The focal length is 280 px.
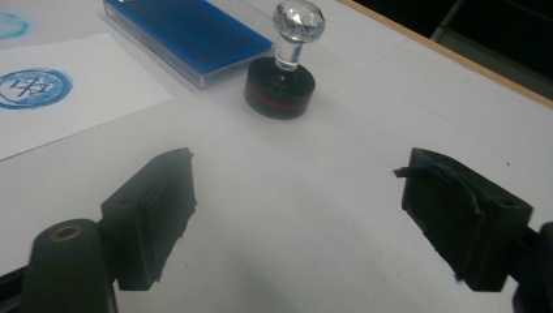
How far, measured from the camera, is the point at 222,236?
14.7cm

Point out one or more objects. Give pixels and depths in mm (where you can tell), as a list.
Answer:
- stamp [281,85]: 204 mm
- clear faceted knob [298,21]

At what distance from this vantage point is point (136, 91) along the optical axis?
20.4cm

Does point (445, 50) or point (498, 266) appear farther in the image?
point (445, 50)

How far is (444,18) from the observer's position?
140.9 centimetres

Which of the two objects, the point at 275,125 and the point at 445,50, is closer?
the point at 275,125

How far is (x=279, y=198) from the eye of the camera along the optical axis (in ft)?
0.56

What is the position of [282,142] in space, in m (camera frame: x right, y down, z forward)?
(0.005, -0.010, 0.202)

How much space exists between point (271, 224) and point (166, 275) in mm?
58

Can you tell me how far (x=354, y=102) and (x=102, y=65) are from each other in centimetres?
20.8

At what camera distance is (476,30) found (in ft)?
4.47

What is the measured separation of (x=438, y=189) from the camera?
8.1cm

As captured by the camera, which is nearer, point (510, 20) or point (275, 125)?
point (275, 125)

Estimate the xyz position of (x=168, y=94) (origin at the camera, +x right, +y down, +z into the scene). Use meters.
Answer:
(-0.079, -0.046, 0.209)

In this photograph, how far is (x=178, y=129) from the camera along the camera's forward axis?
7.42 inches

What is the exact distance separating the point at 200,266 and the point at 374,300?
0.293ft

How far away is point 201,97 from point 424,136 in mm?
191

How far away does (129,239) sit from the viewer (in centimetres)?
6.4
